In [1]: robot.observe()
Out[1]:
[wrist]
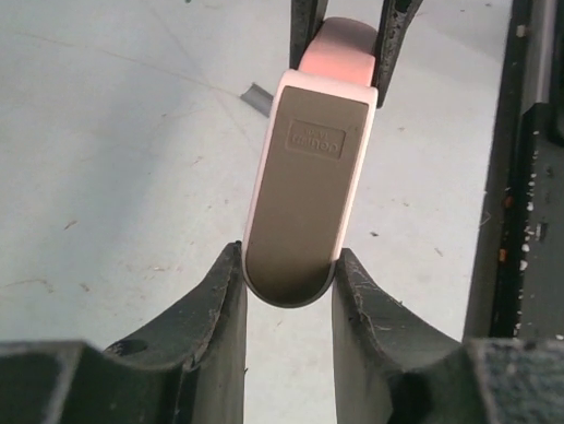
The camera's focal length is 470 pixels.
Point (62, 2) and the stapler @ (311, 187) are 28 centimeters apart.
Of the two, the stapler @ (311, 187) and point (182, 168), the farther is point (182, 168).
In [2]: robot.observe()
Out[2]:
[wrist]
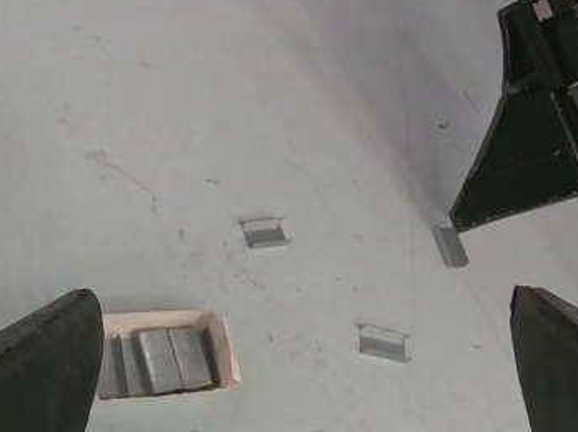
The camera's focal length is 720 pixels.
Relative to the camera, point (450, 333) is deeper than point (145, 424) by 10 centimeters.
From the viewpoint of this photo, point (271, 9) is 45 centimeters away.
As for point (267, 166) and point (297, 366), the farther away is point (267, 166).
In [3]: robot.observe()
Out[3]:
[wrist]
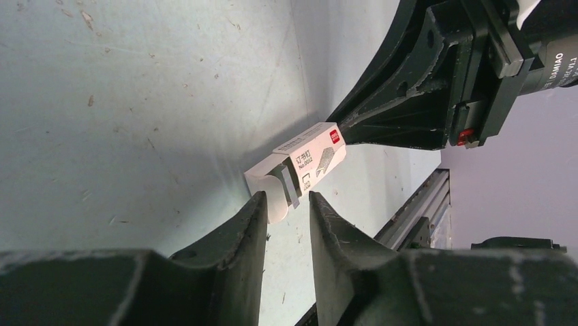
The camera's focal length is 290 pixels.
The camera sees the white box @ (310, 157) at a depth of 18 centimeters.
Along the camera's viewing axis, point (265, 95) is 18 centimeters out.
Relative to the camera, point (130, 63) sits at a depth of 11 centimeters.
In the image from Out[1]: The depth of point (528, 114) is 37 centimeters.
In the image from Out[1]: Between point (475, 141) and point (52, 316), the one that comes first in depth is point (52, 316).
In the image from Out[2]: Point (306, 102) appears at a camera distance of 42 centimeters.
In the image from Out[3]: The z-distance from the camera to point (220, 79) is 15 centimeters.
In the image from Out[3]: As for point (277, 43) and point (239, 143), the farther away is point (277, 43).
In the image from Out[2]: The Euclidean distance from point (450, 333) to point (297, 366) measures 10 centimeters.
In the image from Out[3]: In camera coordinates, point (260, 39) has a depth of 17 centimeters.
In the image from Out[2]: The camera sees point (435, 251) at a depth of 40 centimeters.
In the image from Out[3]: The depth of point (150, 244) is 12 centimeters.
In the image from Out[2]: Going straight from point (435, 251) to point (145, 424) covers 20 centimeters.
